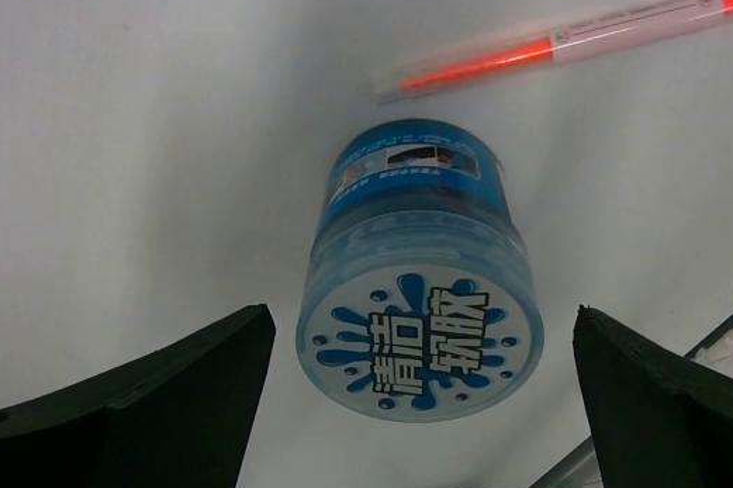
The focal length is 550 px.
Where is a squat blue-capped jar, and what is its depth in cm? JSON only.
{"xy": [419, 329], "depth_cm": 13.7}
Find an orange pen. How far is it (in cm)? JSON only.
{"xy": [629, 27], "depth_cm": 16.1}
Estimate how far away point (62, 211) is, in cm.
19.2
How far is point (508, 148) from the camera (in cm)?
18.5
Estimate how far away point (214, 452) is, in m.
0.112
